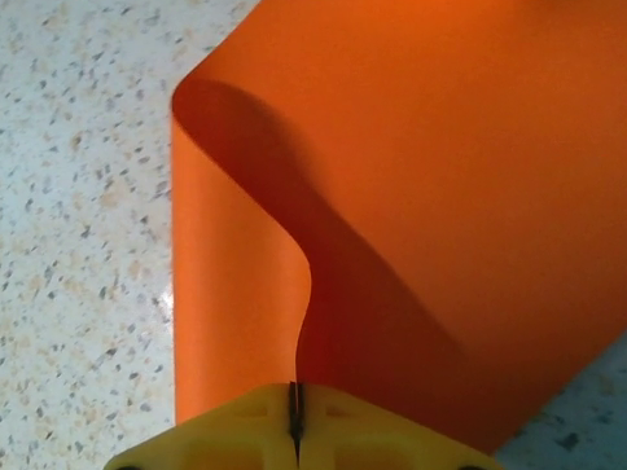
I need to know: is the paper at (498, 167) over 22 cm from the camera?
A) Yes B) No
B
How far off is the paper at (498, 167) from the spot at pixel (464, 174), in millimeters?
6 mm
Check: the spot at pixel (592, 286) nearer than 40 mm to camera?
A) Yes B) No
B
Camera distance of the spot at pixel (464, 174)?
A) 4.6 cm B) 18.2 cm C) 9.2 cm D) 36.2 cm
C
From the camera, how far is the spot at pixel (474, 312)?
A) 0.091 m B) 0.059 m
A
